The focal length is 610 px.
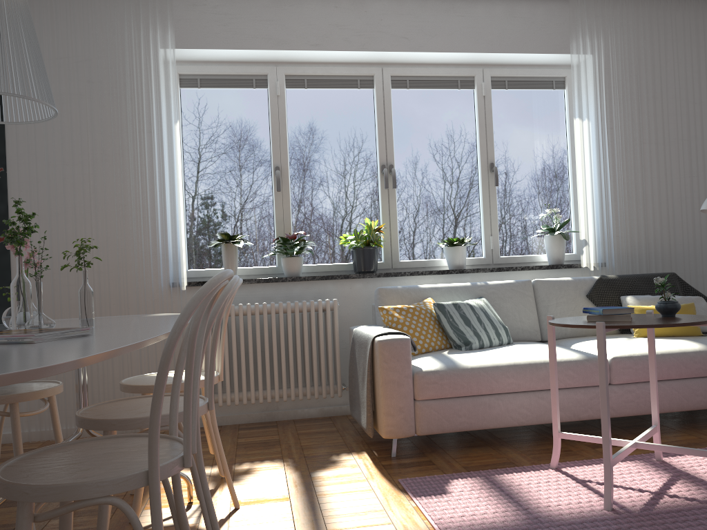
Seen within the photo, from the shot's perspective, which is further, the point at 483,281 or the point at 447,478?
the point at 483,281

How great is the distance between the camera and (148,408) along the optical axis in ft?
6.33

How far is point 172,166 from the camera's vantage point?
3.87 meters

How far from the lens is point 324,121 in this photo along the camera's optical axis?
4.37m

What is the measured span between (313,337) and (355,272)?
0.59 m

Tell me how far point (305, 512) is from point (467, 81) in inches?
132

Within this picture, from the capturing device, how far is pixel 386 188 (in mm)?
4305

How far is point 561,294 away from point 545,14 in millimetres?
2032

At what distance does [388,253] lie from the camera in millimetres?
4381

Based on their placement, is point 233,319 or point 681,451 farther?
point 233,319

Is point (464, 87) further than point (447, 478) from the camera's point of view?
Yes

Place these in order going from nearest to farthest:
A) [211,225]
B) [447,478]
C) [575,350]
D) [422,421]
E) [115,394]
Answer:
[447,478]
[422,421]
[575,350]
[115,394]
[211,225]

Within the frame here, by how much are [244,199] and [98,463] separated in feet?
10.2

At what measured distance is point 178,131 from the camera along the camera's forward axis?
3.89 meters

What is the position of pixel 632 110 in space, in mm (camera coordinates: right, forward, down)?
(1996, 4376, -1184)

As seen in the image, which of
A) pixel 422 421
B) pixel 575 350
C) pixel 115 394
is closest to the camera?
pixel 422 421

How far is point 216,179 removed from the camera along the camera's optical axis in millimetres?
4236

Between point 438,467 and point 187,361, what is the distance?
6.10 feet

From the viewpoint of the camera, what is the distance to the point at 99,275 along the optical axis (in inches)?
150

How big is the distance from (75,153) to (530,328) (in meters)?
3.04

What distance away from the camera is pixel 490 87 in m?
4.53

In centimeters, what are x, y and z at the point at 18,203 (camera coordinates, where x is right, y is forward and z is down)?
(-105, 191, -22)

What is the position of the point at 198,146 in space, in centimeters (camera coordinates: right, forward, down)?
(-107, 422, -89)
